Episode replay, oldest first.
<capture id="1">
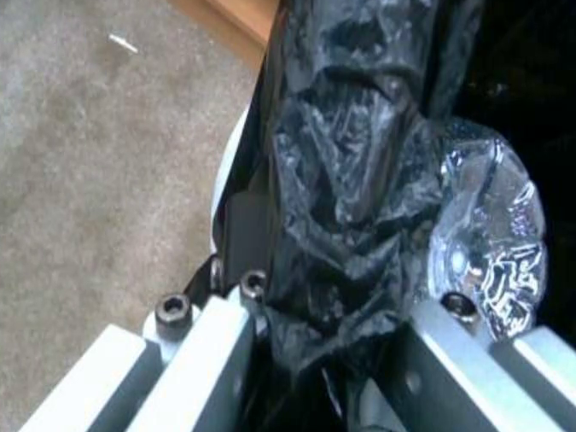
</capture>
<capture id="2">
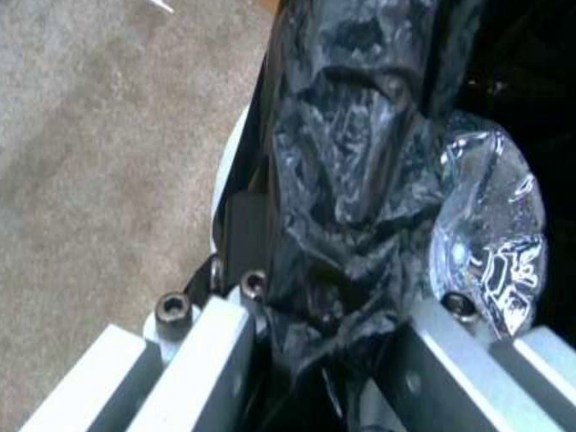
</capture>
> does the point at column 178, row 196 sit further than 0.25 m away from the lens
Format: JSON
{"answer": true}
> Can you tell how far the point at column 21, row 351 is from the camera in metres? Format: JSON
{"answer_m": 0.430}
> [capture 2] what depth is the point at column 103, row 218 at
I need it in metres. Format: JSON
{"answer_m": 0.511}
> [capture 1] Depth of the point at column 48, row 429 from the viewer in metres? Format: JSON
{"answer_m": 0.067}
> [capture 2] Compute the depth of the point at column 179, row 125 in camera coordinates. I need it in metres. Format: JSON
{"answer_m": 0.601}
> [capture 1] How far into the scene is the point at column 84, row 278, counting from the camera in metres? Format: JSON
{"answer_m": 0.517}
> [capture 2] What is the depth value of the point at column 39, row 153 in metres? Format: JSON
{"answer_m": 0.502}
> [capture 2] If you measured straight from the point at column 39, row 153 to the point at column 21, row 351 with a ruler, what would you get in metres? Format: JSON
{"answer_m": 0.188}
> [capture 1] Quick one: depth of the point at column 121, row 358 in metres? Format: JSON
{"answer_m": 0.082}
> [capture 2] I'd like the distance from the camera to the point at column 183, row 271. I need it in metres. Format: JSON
{"answer_m": 0.533}
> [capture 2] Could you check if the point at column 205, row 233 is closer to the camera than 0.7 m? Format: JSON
{"answer": true}
